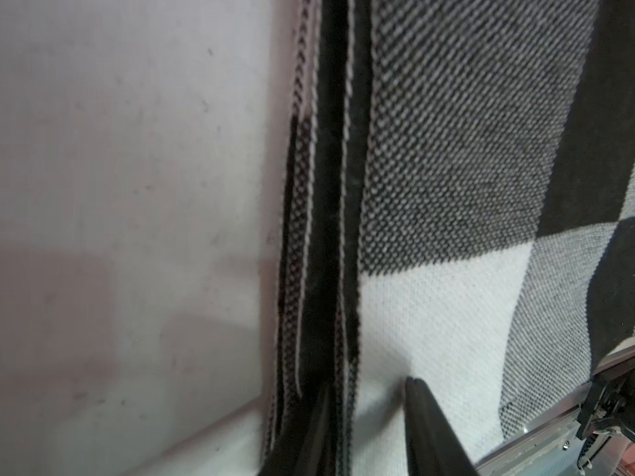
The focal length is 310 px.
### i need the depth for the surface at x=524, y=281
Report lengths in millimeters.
106 mm.

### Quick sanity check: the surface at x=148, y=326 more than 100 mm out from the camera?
No.

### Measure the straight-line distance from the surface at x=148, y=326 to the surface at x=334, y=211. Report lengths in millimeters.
49 mm.

